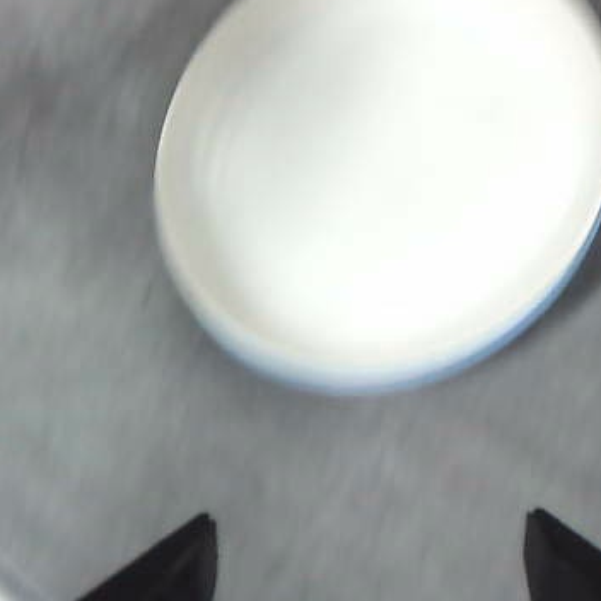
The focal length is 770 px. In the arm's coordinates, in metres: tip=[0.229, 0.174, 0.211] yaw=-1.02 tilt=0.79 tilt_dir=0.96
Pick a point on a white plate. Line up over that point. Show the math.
White plate: pixel (385, 157)
Spot straight below the gripper: (551, 589)
Error right in the image ~ -0.058 m
Error up in the image ~ 0.186 m
Image right, in the arm's axes = (cos(yaw), sin(yaw)) = (cos(-1.02), sin(-1.02)) = (0.523, -0.852)
Image up, in the arm's axes = (-sin(yaw), cos(yaw)) = (0.852, 0.523)
Move = error right * image right + error up * image up = -0.058 * (0.523, -0.852) + 0.186 * (0.852, 0.523) = (0.128, 0.147) m
New position = tip + move = (0.229, 0.174) + (0.128, 0.147) = (0.357, 0.321) m
Length of the move = sqrt(0.128**2 + 0.147**2) = 0.195 m
Lined up already (within 0.02 m)? 0.195 >= 0.02, so no
